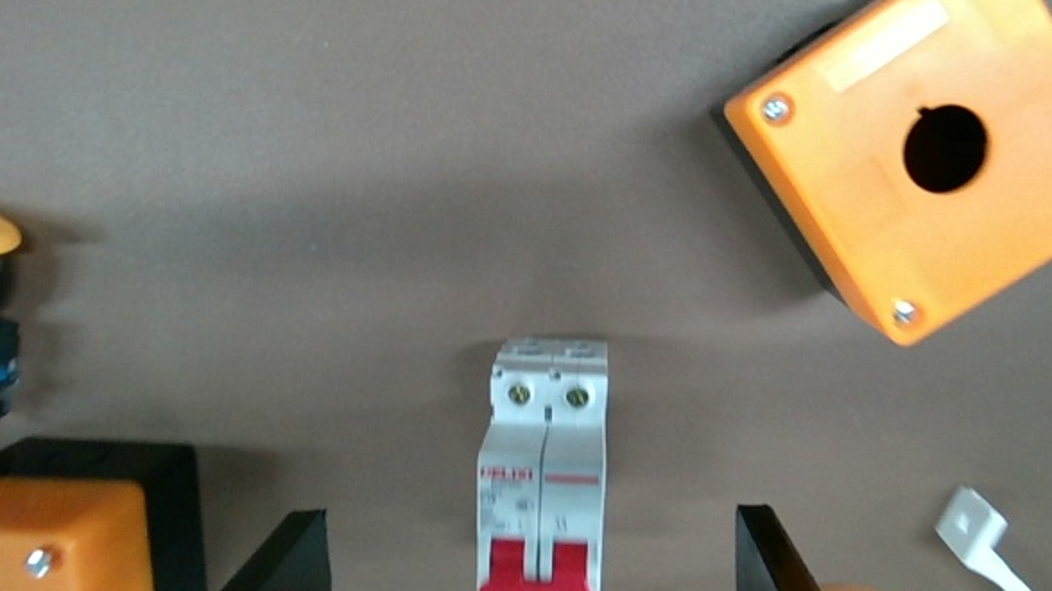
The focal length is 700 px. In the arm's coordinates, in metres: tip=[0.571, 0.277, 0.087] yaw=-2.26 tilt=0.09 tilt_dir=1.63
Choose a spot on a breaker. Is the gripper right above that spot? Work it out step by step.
Breaker: at (543, 448)
Spot straight below the gripper: (544, 464)
Error right in the image: about -0.001 m
Error up in the image: about 0.002 m
Image right, in the arm's axes = (cos(yaw), sin(yaw)) = (cos(-2.26), sin(-2.26)) = (-0.636, -0.772)
Image up, in the arm's axes = (-sin(yaw), cos(yaw)) = (0.772, -0.636)
Move = error right * image right + error up * image up = -0.001 * (-0.636, -0.772) + 0.002 * (0.772, -0.636) = (0.002, -0.001) m
Target = tip + move = (0.571, 0.277) + (0.002, -0.001) = (0.573, 0.276) m
Distance to move = sqrt(0.002^2 + (-0.001)^2) = 0.002 m
Lined up (within 0.02 m)? 0.002 < 0.02, so yes
